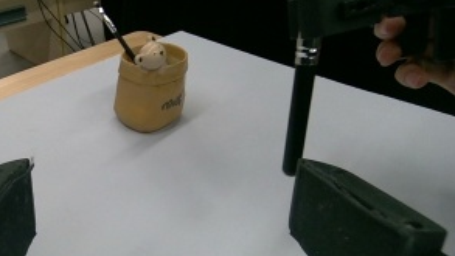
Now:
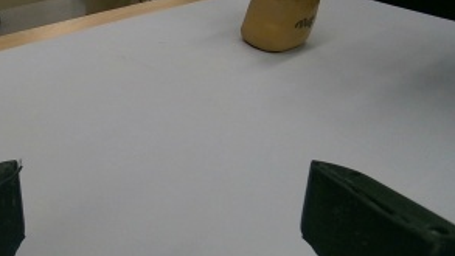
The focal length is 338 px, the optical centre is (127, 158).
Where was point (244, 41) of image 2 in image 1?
[120, 121]
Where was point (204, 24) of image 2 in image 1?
[82, 99]
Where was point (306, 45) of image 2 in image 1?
[182, 119]
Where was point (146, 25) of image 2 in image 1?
[21, 106]
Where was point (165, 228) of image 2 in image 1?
out of view
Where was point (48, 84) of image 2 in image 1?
out of view
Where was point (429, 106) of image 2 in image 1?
[286, 189]
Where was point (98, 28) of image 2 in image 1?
out of view
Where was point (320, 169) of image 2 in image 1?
on the gripper
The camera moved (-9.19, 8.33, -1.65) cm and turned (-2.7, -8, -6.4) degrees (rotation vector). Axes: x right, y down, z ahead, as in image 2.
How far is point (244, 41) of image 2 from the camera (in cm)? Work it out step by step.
Match in image 1: (120, 121)
Lens distortion: small
Corrected for the turn = (120, 121) rotated by (2.7, 8, 6.4) degrees = (173, 107)
Shift in x = 173 − 244 = -71 px
Pixels from centre = 173 − 127 = 46 px
Depth = (focal length × move right − pixels from centre × move ahead) / shift = (338 × (-9.19) − 46 × (-1.65)) / (-71) = (-3106.22 − (-75.9)) / (-71) = -3030.32 / (-71) = 42.7 cm
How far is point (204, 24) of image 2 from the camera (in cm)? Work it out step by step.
Match in image 1: (82, 99)
Lens distortion: small
Corrected for the turn = (82, 99) rotated by (2.7, 8, 6.4) degrees = (137, 81)
Shift in x = 137 − 204 = -67 px
Pixels from centre = 137 − 127 = 10 px
Depth = (focal length × move right − pixels from centre × move ahead) / shift = (338 × (-9.19) − 10 × (-1.65)) / (-67) = (-3106.22 − (-16.5)) / (-67) = -3089.72 / (-67) = 46.1 cm
